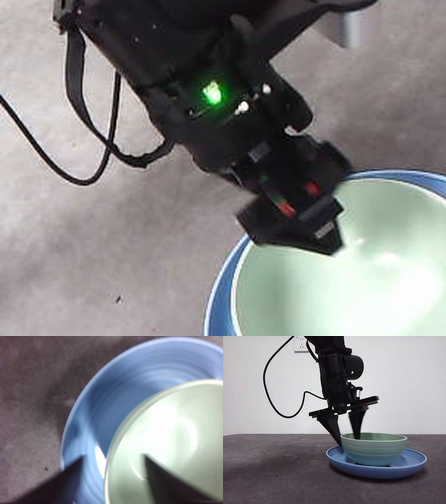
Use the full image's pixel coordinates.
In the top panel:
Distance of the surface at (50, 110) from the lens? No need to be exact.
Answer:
Along the camera's viewing axis, the surface at (50, 110) is 64 cm out.
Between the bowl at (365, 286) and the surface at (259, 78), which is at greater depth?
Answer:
Of the bowl at (365, 286) and the surface at (259, 78), the more remote from the camera is the bowl at (365, 286).
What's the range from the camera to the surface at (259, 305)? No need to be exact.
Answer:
The surface at (259, 305) is at a depth of 39 cm.
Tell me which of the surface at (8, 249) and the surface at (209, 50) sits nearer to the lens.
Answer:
Looking at the surface at (8, 249) and the surface at (209, 50), the camera sits closer to the surface at (209, 50).
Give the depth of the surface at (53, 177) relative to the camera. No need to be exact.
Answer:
The image puts the surface at (53, 177) at a depth of 58 cm.
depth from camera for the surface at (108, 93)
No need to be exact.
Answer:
The surface at (108, 93) sits 62 cm from the camera.
